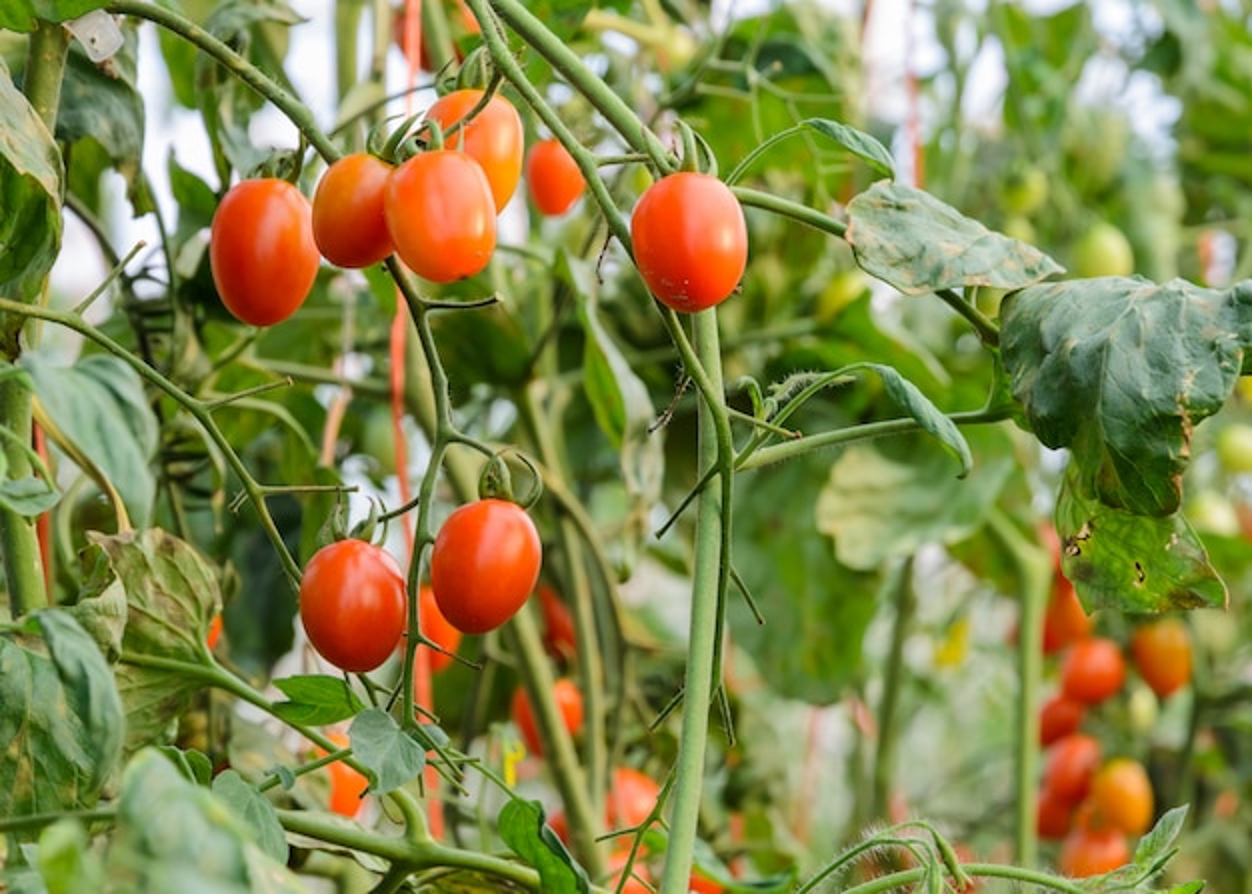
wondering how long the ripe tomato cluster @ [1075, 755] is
0.18m.

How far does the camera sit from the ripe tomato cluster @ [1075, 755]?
1.46m.

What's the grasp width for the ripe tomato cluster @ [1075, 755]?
0.08m.

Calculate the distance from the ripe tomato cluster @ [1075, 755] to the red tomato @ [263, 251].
0.78m.

